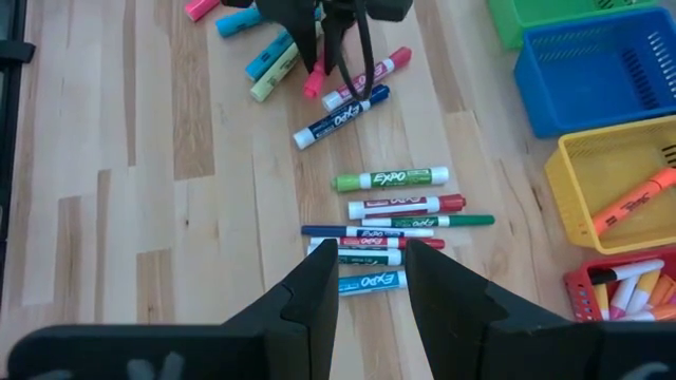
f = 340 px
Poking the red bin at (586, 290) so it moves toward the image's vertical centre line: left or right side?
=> Right.
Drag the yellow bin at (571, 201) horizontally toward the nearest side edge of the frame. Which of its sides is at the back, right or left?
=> Left.
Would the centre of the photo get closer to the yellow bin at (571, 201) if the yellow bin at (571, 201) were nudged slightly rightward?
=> No.
